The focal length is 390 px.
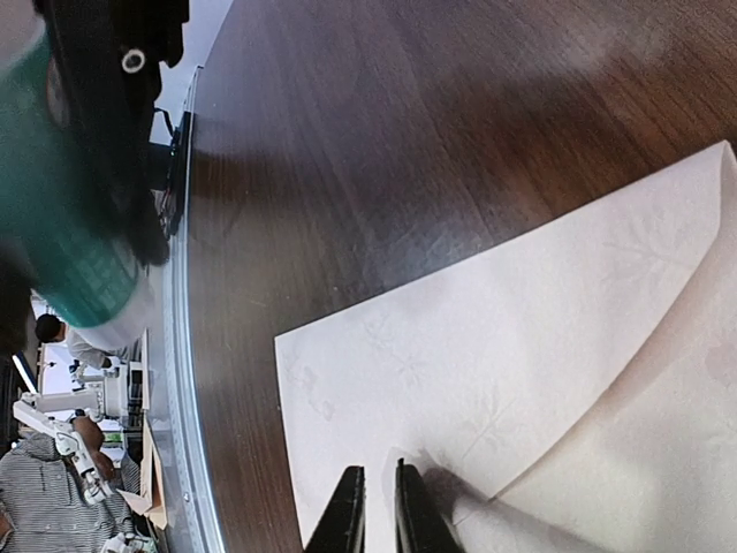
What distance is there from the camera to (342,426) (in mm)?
121

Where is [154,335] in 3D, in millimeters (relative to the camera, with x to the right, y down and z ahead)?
(-327, 92, 516)

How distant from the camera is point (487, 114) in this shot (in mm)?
86

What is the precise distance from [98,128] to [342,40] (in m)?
0.14

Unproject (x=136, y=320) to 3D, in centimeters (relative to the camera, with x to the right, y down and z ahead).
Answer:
(-4.3, 0.8, 6.2)

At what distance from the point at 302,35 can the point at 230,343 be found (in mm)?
183

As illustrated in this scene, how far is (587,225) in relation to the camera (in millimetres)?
65

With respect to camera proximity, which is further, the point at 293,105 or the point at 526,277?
the point at 293,105

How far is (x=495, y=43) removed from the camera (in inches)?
3.32

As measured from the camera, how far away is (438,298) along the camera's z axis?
0.309 feet

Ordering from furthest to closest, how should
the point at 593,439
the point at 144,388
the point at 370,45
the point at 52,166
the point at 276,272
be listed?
the point at 144,388 → the point at 276,272 → the point at 370,45 → the point at 593,439 → the point at 52,166

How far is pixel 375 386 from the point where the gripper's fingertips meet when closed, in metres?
0.03

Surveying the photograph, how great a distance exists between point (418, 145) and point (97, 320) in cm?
8.9

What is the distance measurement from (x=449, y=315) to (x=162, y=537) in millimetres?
729

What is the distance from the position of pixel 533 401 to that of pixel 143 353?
0.78 m

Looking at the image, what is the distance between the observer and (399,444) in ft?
0.33

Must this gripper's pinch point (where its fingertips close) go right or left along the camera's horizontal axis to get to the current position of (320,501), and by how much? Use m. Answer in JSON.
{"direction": "left", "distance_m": 0.022}

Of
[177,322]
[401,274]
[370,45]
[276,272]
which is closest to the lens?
[401,274]

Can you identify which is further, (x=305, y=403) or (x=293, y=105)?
(x=293, y=105)

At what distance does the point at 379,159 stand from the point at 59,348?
379.3 centimetres

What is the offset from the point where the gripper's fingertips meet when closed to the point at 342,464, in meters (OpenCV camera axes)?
(-0.012, 0.008, 0.026)

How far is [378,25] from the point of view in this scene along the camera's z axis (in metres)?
0.13

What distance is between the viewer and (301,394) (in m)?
0.14

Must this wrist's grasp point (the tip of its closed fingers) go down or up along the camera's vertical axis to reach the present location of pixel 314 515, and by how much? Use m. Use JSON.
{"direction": "down", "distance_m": 0.039}

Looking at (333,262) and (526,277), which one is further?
(333,262)

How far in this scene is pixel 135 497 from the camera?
0.50 meters

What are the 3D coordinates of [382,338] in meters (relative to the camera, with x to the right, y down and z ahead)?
(0.002, 0.018, 0.109)
